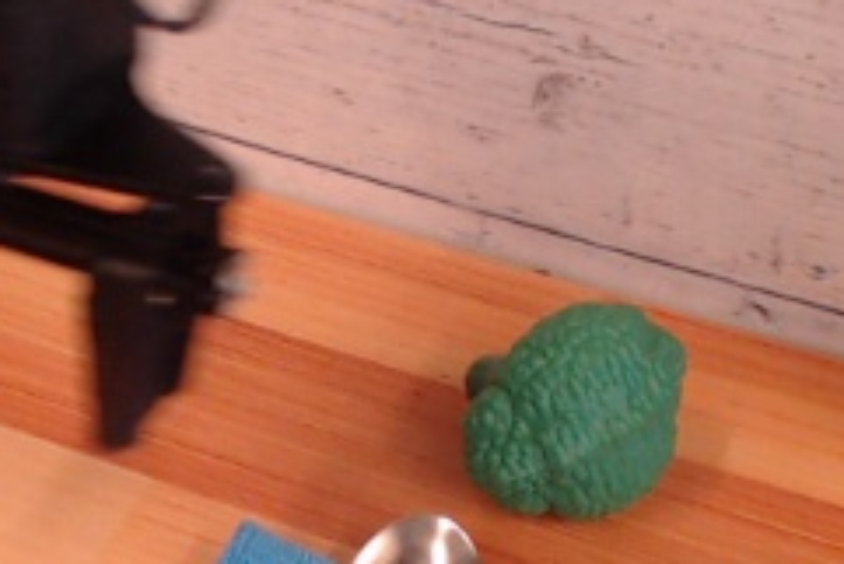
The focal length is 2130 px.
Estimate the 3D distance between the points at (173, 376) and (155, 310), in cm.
4.0
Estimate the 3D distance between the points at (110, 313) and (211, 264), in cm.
2.2
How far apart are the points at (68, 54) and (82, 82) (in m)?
0.009
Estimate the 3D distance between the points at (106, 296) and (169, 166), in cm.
2.8
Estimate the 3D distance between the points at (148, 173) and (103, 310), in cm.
3.0
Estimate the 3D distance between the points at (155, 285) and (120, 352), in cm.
1.8
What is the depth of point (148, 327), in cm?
40.4
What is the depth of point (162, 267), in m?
0.399
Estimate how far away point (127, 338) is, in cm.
40.7
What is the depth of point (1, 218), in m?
0.418
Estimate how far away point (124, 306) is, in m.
0.402
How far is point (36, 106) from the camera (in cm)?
39.1
